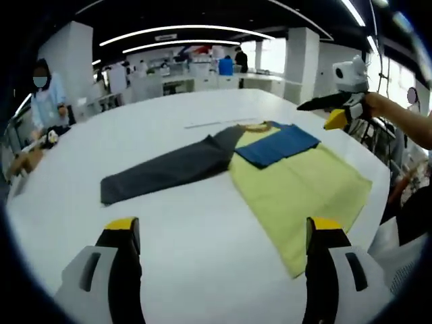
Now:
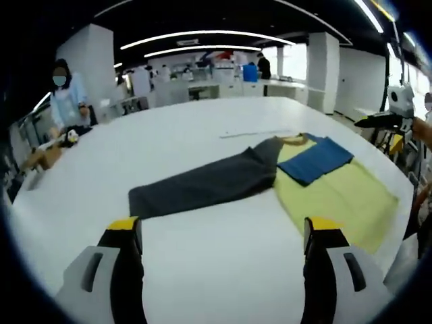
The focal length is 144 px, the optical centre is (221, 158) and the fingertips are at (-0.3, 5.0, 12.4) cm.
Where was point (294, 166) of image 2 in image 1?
[253, 151]
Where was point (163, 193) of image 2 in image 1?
[129, 180]
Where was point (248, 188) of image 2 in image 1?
[202, 171]
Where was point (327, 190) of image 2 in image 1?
[286, 173]
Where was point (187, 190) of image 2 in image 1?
[150, 175]
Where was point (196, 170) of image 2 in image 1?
[159, 157]
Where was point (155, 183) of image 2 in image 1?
[123, 171]
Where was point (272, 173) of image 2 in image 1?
[227, 157]
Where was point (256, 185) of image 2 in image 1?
[209, 168]
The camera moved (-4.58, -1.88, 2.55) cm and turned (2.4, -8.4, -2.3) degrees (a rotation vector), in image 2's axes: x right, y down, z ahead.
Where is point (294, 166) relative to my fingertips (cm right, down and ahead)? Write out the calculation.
Match in image 1: (253, 151)
Lens distortion: too large to triangulate
Estimated depth ≈ 31.5 cm
Right of the camera ≈ 17.5 cm
Down from the camera ≈ 1.8 cm
From the fingertips = (right, down, depth) - fingertips = (17.5, 1.8, 31.5) - (-0.3, 5.0, 12.4) = (17.8, -3.2, 19.1) cm
If I closed now, would that point be between the fingertips? no
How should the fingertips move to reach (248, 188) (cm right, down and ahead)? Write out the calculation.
Match in image 1: (202, 171)
Lens distortion: small
Corrected for the turn = (202, 171) rotated by (-2.4, 8.4, 2.3) degrees = (223, 177)
Disparity in x = 223 - 248 = -25 px
Pixels from centre = 223 - 221 = 2 px
Depth = (focal length × move right - pixels from centre × move ahead) / disparity = (144 × (-4.58) - 2 × 2.55) / (-25) = (-659.52 - 5.1) / (-25) = -664.62 / (-25) = 26.6 cm
Right of the camera = (x - centre x) × depth / focal length = (248 - 221) × 26.6 / 144 = 5.0 cm
Down from the camera = (y - centre y) × depth / focal length = (188 - 158) × 26.6 / 144 = 5.5 cm
From the fingertips = (right, down, depth) - fingertips = (5.0, 5.5, 26.6) - (-0.3, 5.0, 12.4) = (5.3, 0.5, 14.2) cm
If I closed now, would that point be between the fingertips? no
